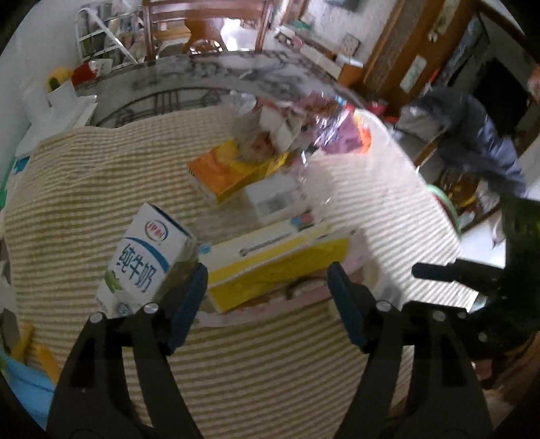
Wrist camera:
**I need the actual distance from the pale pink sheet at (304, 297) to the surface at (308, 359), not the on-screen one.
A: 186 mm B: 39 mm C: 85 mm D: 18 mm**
C

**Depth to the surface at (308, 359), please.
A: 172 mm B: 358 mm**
A

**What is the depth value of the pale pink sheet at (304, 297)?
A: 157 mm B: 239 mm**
A

